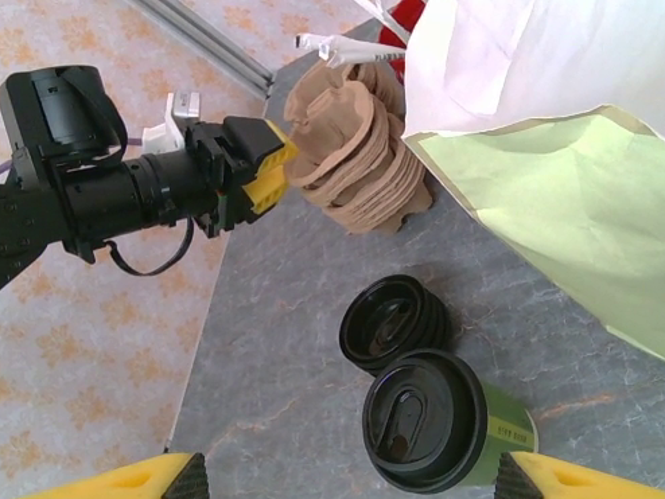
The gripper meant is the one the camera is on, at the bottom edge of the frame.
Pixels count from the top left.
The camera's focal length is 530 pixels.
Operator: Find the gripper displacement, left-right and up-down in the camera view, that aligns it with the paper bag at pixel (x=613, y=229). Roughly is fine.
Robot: Right: 9 centimetres / up: 1 centimetre.
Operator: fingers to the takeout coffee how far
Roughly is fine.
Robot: 23 centimetres.
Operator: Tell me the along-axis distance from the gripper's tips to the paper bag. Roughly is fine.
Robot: 9 centimetres.
